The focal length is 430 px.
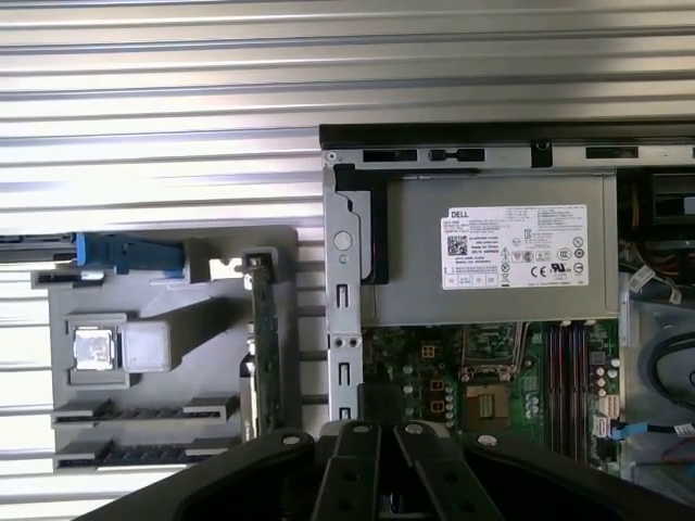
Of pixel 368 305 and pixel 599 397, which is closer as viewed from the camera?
pixel 368 305

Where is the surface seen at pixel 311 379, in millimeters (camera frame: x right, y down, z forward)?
(-33, 101, 380)

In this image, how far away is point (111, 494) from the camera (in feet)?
1.248

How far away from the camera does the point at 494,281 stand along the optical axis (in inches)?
8.81

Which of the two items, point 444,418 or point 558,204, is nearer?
point 558,204

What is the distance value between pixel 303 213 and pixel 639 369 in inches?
13.04

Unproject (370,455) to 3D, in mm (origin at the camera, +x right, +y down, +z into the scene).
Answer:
(5, 44, 99)

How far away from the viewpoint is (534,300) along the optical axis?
0.735 feet

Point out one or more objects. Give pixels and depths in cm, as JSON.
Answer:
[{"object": "ram", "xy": [141, 410], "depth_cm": 36.6}]

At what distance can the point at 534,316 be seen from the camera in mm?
225

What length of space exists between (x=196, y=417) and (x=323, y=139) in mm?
264

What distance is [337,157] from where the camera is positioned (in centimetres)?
21.2

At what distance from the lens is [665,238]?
31.2cm

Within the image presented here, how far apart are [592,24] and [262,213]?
0.334 m

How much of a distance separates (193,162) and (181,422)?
22.4 centimetres

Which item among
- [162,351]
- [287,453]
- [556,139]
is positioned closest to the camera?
[287,453]

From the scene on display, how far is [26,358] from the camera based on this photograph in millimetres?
378

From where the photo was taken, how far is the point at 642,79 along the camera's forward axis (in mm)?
373
